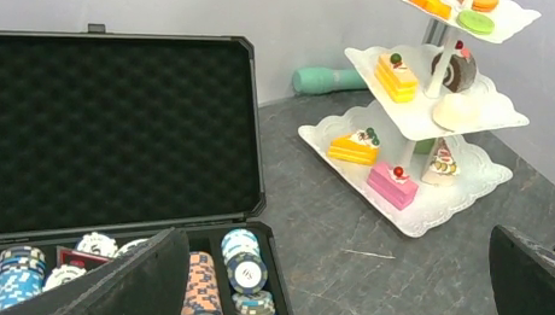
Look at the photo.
How long would a straight line from the point at [507, 188] to the stand at pixel [463, 200] be? Roughly is fine.
=> around 106 mm
What's the as-the-crow-flies distance from the point at [426, 281] to the point at [533, 237]? Roughly is fine.
=> around 202 mm
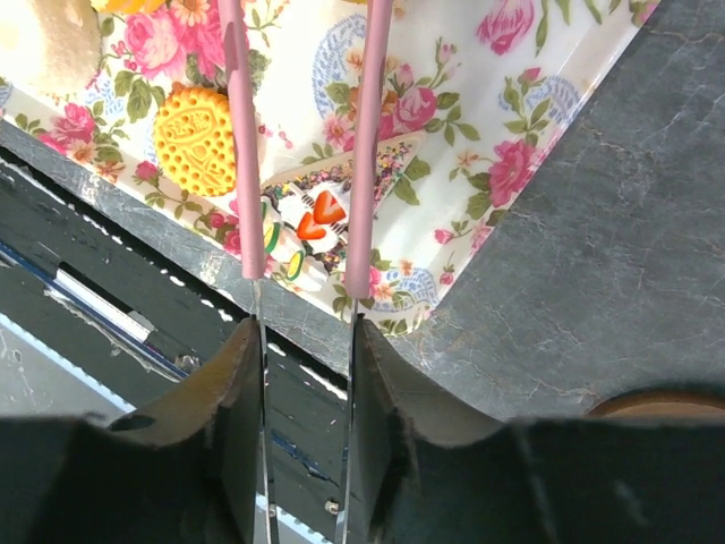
How long would a straight line from the yellow biscuit at pixel [194, 136] to the strawberry slice cake at pixel [318, 217] be? Roughly is fine.
=> around 75 mm
What's the as-the-crow-flies distance from the point at [700, 326] to the tray at pixel [518, 102]? Roughly is fine.
=> around 114 mm
